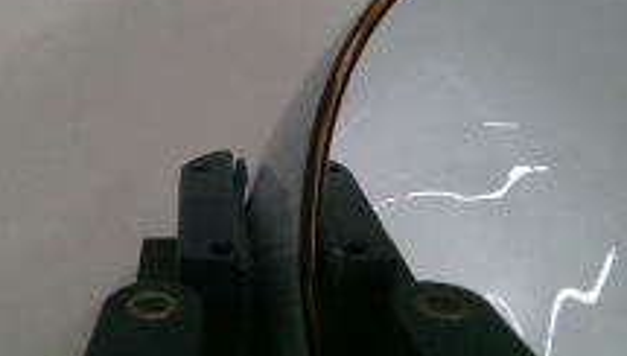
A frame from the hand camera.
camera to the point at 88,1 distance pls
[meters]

Roughly 0.134 m.

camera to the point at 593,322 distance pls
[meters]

Roughly 0.140 m.

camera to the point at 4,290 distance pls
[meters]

Roughly 0.110 m.

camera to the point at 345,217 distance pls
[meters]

Roughly 0.083 m.

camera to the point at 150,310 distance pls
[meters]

Roughly 0.068 m.

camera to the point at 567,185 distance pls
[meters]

Roughly 0.136 m.

